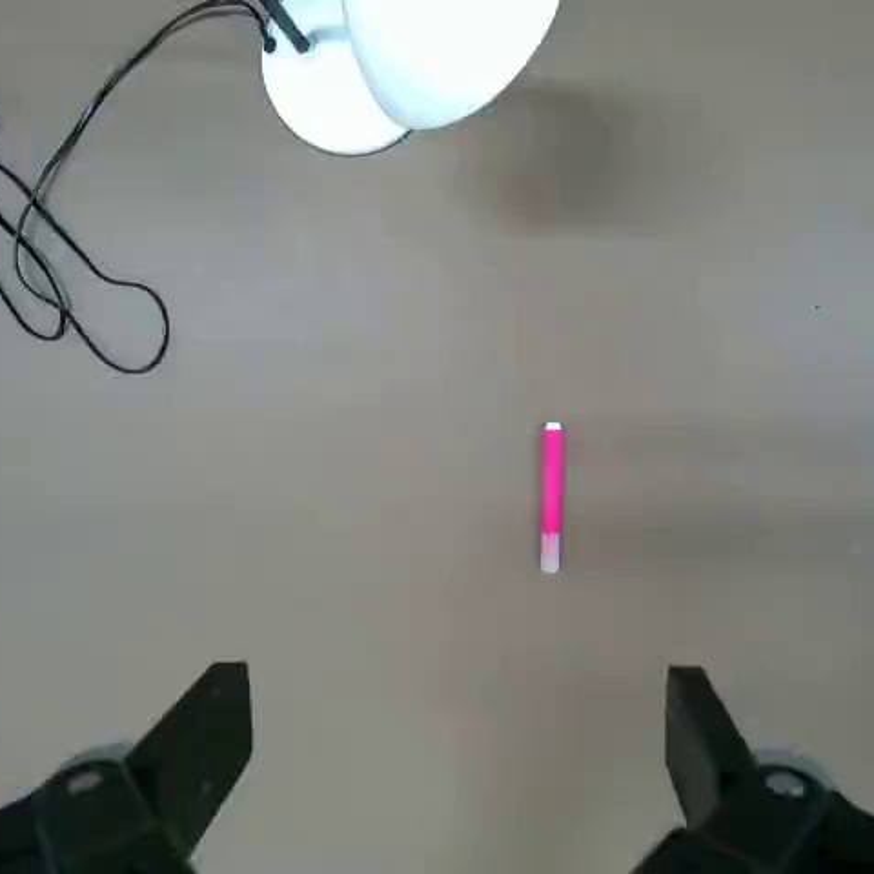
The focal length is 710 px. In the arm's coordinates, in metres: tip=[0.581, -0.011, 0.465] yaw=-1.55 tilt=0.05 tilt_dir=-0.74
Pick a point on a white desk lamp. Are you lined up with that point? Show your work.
White desk lamp: at (397, 75)
Spot straight below the gripper: (481, 457)
Gap right in the picture ≈ -0.034 m
Gap up in the picture ≈ 0.207 m
Picture right, in the arm's axes = (cos(yaw), sin(yaw)) = (cos(-1.55), sin(-1.55)) = (0.021, -1.000)
Picture up, in the arm's axes = (-sin(yaw), cos(yaw)) = (1.000, 0.021)
Move = gap right · picture right + gap up · picture up = -0.034 · (0.021, -1.000) + 0.207 · (1.000, 0.021) = (0.206, 0.038) m
Goal = tip + move = (0.581, -0.011) + (0.206, 0.038) = (0.787, 0.027) m
Distance to move = √(0.206² + 0.038²) = 0.209 m
Lined up (within 0.02 m)? 0.209 ≥ 0.02, so no
